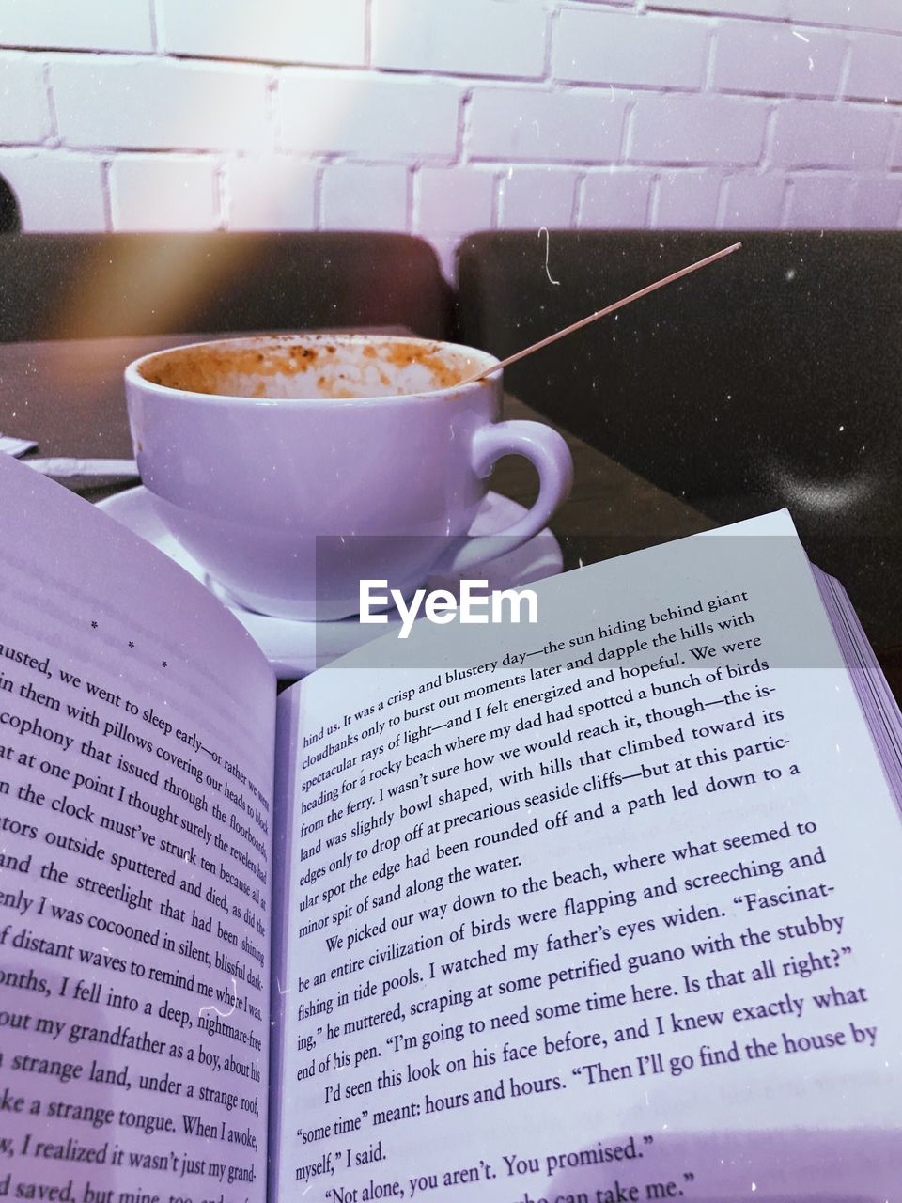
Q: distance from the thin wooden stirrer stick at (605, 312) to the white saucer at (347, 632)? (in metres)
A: About 0.13 m apart.
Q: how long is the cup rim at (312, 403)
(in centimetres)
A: close to 11 cm
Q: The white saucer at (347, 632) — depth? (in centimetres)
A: It's roughly 32 cm from the lens.
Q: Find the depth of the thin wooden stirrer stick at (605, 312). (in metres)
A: I'd say 0.33 m.
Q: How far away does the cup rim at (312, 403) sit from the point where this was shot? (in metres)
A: Roughly 0.28 m from the viewpoint.
